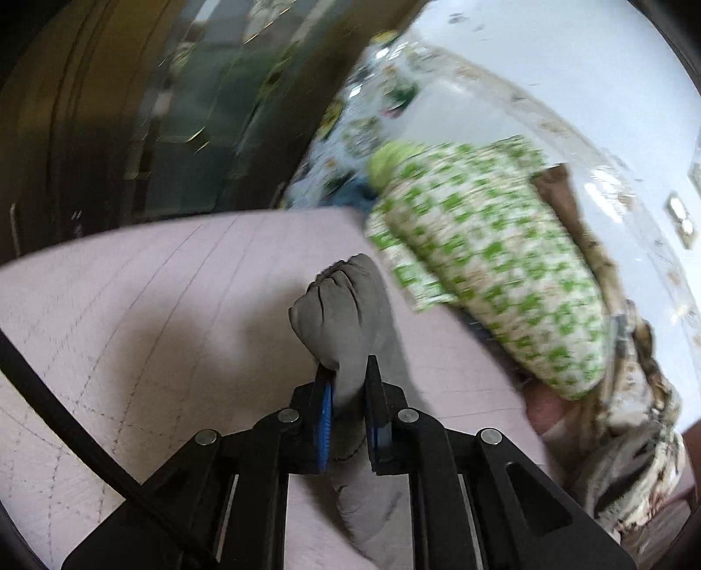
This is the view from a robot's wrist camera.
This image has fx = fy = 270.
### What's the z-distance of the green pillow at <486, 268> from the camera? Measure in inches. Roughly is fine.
14 in

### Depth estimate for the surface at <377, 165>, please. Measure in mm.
438 mm

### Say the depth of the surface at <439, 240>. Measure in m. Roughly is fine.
0.37 m

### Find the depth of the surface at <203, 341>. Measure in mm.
183 mm

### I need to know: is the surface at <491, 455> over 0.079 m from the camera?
No

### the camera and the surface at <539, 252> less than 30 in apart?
Yes

